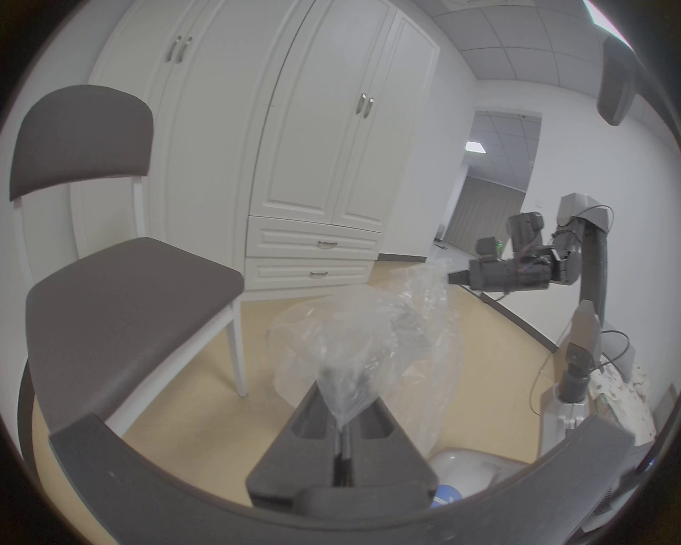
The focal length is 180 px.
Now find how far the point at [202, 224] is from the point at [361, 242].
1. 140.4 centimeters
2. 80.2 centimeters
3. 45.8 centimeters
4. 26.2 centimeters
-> 2. 80.2 centimeters
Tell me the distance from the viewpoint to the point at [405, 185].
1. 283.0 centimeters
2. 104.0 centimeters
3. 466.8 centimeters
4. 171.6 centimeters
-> 4. 171.6 centimeters
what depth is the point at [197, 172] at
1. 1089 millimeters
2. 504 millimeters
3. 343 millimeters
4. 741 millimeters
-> 2. 504 millimeters
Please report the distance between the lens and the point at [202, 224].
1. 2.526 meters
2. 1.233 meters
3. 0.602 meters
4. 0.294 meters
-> 3. 0.602 meters
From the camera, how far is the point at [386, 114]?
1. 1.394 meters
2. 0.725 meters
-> 2. 0.725 meters
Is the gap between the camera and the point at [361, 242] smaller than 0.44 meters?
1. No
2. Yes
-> 1. No
